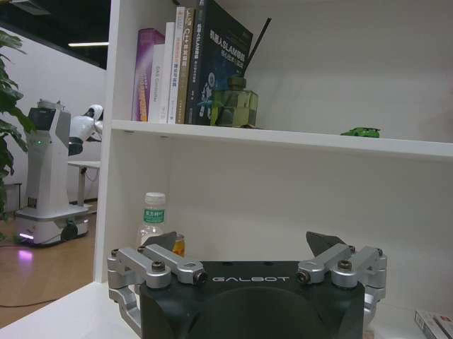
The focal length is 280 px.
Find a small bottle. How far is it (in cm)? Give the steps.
Location: (151, 226)
Edge pixels: (143, 219), (163, 221)
Size in the image = sqrt((163 - 143)^2 + (221 - 219)^2) = 20 px
Real size: about 4.0 cm
Depth = focal length * real size / size in the image = 280 * 4.0 / 20 = 56.0 cm
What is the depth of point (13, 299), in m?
1.709
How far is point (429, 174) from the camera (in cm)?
56.6
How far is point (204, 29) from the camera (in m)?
0.533
